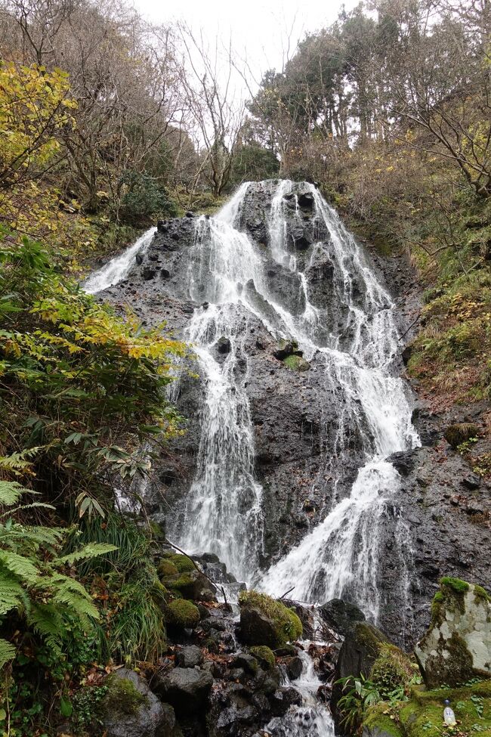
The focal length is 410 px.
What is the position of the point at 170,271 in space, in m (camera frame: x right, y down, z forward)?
(-2.91, -3.74, 15.91)

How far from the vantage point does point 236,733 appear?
150 inches

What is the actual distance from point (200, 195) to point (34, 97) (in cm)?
1988

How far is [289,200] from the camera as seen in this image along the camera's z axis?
20.3 metres

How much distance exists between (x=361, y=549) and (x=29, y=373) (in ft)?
22.1

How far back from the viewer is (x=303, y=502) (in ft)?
30.6

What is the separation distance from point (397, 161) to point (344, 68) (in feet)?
39.0

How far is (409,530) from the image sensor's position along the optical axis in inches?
308

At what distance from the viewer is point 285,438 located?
10.5m

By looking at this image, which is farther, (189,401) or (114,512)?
(189,401)

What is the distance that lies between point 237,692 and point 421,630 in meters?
3.84

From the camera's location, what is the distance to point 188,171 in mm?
25250

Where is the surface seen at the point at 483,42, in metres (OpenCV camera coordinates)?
(7.81, -10.66, 13.47)

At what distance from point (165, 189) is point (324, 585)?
20.4m

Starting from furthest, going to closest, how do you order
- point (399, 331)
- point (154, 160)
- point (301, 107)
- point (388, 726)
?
point (301, 107), point (154, 160), point (399, 331), point (388, 726)

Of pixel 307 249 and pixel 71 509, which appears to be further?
pixel 307 249

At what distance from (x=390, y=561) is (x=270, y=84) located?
30.9 metres

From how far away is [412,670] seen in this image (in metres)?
3.79

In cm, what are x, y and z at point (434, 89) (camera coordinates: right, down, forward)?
(640, -943, 1391)

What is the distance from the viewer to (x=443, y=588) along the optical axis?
3.13 metres

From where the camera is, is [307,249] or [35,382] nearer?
[35,382]

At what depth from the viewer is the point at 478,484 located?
8.04 m

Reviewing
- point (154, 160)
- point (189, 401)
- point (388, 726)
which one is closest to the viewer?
point (388, 726)
